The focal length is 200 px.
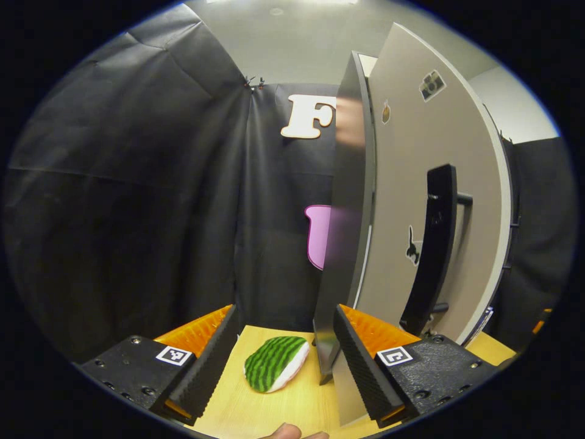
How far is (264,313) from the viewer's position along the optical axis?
78.7 centimetres

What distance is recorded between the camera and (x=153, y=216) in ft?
1.234

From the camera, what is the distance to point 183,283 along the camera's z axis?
0.501 meters

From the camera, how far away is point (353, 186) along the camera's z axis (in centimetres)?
37.7

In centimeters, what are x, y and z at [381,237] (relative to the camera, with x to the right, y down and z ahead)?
(14.0, 3.1, 28.1)

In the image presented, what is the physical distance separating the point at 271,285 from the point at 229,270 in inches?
7.71

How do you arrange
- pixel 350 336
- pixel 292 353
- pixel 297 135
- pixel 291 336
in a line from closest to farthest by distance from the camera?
1. pixel 350 336
2. pixel 292 353
3. pixel 291 336
4. pixel 297 135

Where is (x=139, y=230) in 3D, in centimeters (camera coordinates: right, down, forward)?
(-33.8, 2.5, 33.2)

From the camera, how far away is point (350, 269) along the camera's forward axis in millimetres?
329

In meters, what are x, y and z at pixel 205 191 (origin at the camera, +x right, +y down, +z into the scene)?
(-0.288, -0.107, 0.591)

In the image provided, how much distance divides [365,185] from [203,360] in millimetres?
325

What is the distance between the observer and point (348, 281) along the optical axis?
1.070ft

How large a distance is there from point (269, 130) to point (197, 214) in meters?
0.546

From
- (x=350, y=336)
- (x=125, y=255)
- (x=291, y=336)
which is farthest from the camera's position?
(x=291, y=336)

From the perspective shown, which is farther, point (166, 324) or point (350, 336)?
point (166, 324)

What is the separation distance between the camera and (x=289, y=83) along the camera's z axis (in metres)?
0.817

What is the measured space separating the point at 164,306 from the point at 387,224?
58.5 cm

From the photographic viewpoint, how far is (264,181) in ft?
2.622

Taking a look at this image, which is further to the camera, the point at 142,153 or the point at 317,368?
the point at 317,368

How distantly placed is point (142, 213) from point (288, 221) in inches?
21.68

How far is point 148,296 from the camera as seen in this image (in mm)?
353

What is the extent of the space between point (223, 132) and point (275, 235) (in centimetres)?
51.4

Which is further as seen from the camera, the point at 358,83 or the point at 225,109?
the point at 225,109
